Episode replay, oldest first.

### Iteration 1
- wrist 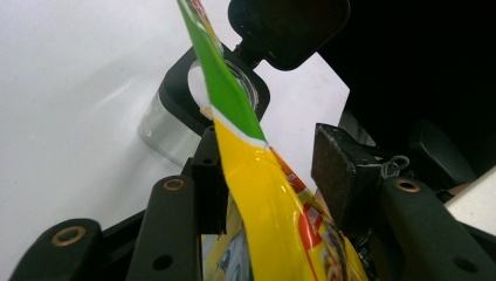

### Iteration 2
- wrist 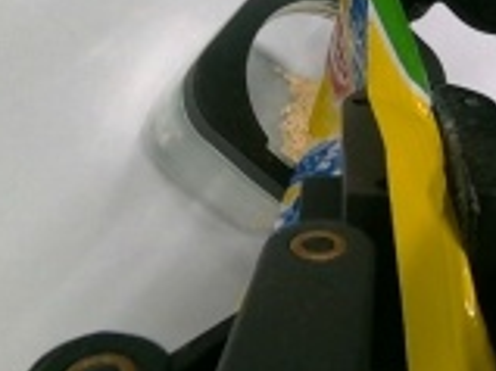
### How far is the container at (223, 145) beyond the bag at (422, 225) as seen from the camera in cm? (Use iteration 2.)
Around 11.8 cm deeper.

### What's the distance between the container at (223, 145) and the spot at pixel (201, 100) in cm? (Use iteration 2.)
Roughly 1.4 cm in a straight line.

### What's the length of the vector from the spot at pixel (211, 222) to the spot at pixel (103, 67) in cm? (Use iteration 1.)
20.7 cm or so.

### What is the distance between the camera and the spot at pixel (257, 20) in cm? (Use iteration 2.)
Somewhere near 20.6 cm.

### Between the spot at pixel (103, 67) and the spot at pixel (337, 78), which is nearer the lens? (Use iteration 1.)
The spot at pixel (103, 67).

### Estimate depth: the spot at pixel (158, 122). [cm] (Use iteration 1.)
Estimated at 21.6 cm.

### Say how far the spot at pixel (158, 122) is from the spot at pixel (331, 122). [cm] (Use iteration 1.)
roughly 27.1 cm

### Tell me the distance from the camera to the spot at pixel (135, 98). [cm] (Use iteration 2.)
27.4 cm or so.

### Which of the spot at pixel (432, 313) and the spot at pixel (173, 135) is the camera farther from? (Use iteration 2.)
The spot at pixel (173, 135) is the more distant one.

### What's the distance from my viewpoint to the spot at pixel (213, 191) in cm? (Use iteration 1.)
7.8 cm, roughly.

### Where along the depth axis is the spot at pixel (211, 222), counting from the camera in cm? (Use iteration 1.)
Depth: 8.1 cm.

